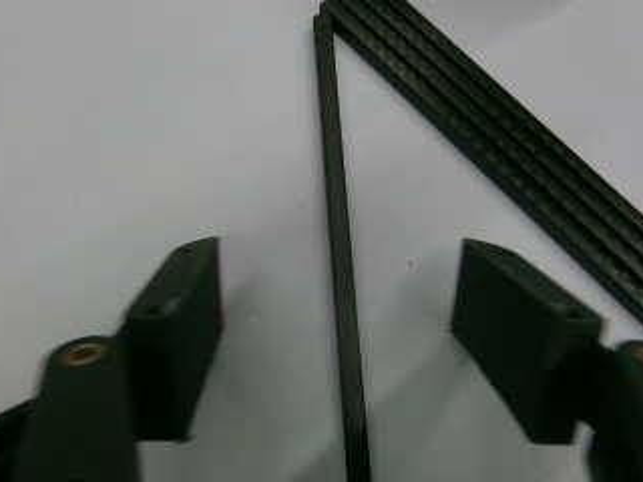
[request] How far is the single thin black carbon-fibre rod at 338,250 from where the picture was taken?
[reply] 11.5cm.
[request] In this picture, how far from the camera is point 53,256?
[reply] 11.2cm.
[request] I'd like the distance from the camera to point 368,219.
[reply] 12.0cm.
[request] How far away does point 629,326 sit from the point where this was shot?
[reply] 11.3cm.
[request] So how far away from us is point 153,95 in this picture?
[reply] 13.2cm.
